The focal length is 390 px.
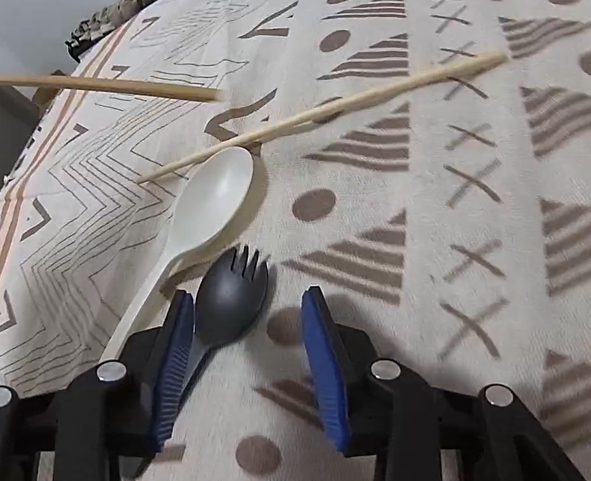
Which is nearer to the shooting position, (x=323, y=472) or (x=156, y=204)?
(x=323, y=472)

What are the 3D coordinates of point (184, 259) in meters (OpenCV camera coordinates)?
(-0.049, 0.009, 0.170)

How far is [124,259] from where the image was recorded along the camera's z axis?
18.9 centimetres

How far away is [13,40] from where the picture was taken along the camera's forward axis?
5.757 feet

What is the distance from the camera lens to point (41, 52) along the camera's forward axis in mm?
1868

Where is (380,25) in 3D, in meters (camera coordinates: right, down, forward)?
(0.046, -0.107, 0.174)

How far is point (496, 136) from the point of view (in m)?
0.12

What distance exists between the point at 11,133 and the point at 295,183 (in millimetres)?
2787

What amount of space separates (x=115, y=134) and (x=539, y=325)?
275mm

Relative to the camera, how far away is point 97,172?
24.1cm

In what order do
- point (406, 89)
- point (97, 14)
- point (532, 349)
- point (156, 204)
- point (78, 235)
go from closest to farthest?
point (532, 349), point (406, 89), point (156, 204), point (78, 235), point (97, 14)

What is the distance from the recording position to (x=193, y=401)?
137mm

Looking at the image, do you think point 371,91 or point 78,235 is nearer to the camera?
point 371,91

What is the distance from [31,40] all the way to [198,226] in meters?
2.56

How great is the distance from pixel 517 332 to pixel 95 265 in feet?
0.67

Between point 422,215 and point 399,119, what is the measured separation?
1.70 inches

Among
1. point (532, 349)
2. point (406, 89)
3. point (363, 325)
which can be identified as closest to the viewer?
point (532, 349)

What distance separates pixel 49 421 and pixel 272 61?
0.20 m

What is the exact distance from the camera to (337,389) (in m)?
0.08

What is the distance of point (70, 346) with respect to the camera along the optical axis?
0.18 m

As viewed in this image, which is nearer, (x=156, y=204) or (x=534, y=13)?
(x=534, y=13)

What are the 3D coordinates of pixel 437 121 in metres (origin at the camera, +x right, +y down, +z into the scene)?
(0.055, -0.043, 0.136)

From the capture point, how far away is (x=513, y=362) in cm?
9.4
